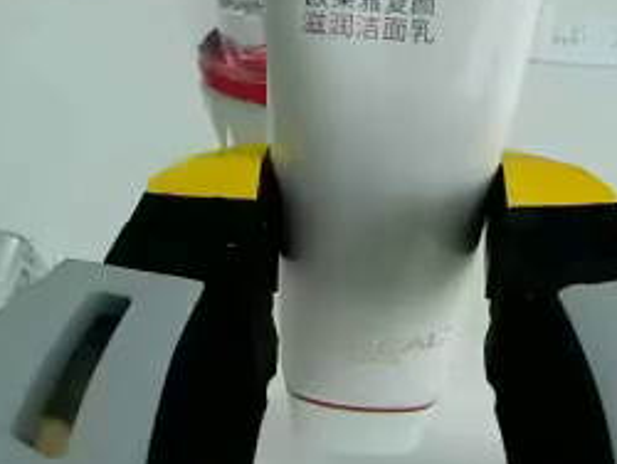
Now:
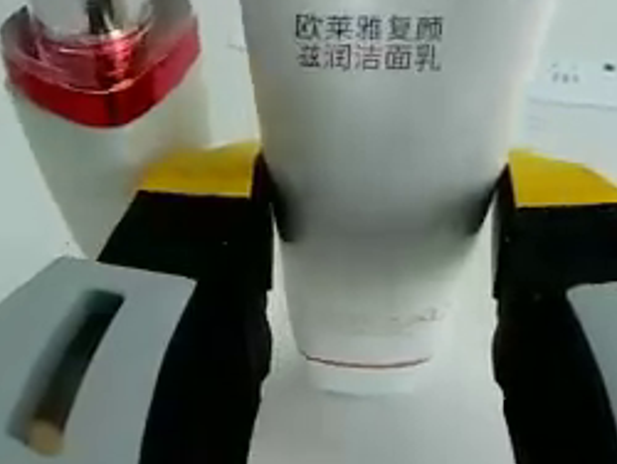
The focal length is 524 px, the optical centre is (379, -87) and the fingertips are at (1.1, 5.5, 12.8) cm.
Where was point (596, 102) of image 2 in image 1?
out of view
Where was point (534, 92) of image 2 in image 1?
[583, 59]
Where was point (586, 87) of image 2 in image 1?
out of view
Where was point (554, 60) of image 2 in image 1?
[607, 28]
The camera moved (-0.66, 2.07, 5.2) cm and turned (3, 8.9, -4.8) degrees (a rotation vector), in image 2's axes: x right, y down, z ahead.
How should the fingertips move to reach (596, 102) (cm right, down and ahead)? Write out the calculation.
In image 1: out of view, so can't triangulate
Estimated depth ≈ 27.8 cm
Right of the camera ≈ 12.9 cm
Down from the camera ≈ 11.2 cm
Offset = (right, down, depth) − fingertips = (12.9, 11.2, 27.8) − (1.1, 5.5, 12.8) = (11.8, 5.7, 15.0) cm
Between the fingers? no
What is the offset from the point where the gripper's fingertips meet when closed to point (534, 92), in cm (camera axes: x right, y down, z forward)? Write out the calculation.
In image 1: (583, 59)
Lens distortion: too large to triangulate
Estimated depth ≈ 28.6 cm
Right of the camera ≈ 9.1 cm
Down from the camera ≈ 10.5 cm
Offset = (right, down, depth) − fingertips = (9.1, 10.5, 28.6) − (1.1, 5.5, 12.8) = (8.0, 5.0, 15.8) cm
Between the fingers? no
